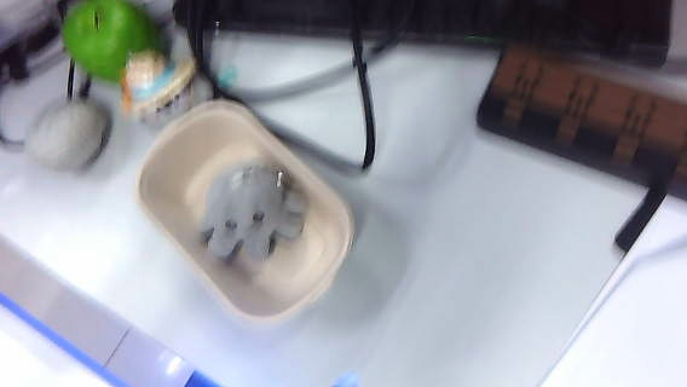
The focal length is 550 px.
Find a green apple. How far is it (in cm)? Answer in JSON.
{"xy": [105, 27], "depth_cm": 47.0}
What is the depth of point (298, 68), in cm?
50.7
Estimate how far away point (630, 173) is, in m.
0.407
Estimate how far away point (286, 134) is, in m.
0.484
